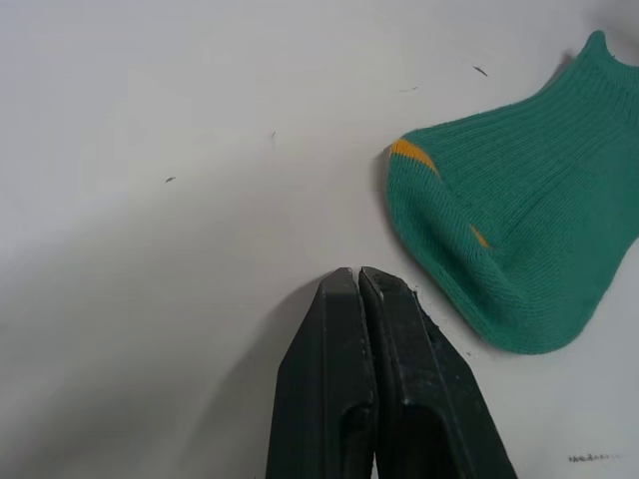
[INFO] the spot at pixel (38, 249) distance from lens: 8.3 cm
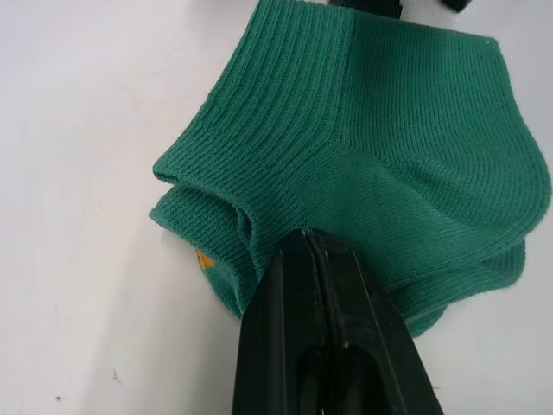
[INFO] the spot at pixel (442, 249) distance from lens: 8.1 cm
